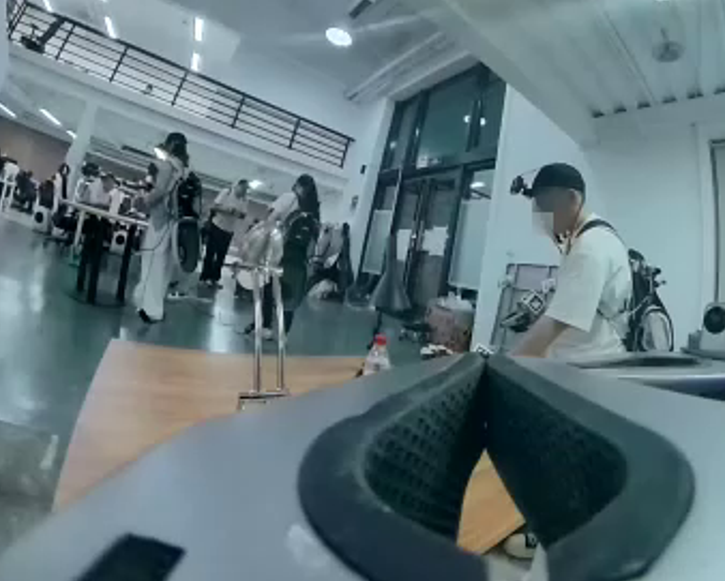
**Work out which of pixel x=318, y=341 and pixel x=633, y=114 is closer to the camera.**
pixel x=633, y=114

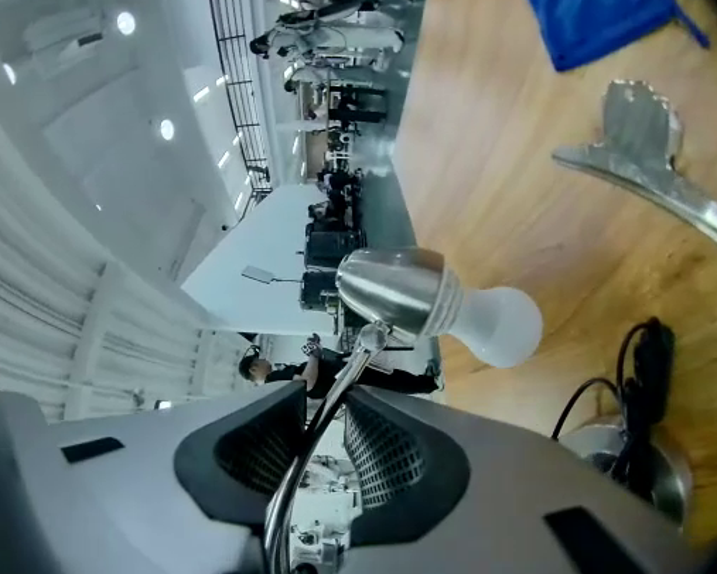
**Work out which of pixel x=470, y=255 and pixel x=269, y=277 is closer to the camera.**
pixel x=470, y=255

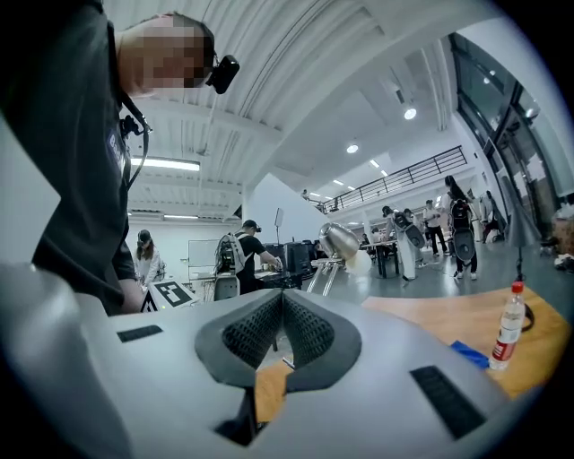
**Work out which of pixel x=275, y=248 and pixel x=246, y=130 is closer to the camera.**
pixel x=246, y=130

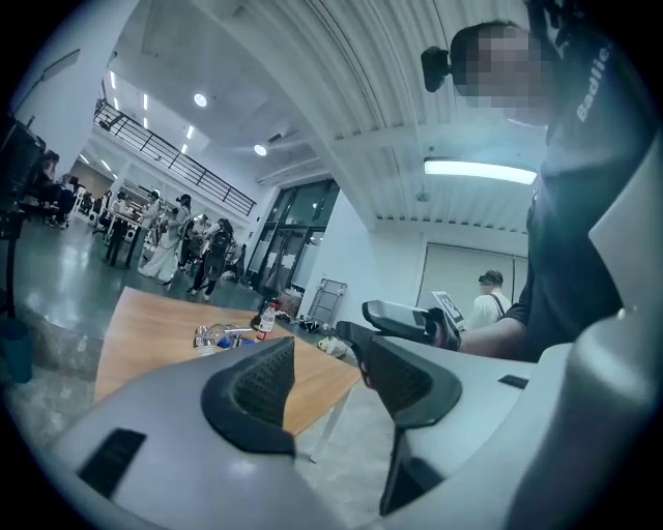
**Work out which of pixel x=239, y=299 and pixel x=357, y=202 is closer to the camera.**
pixel x=357, y=202

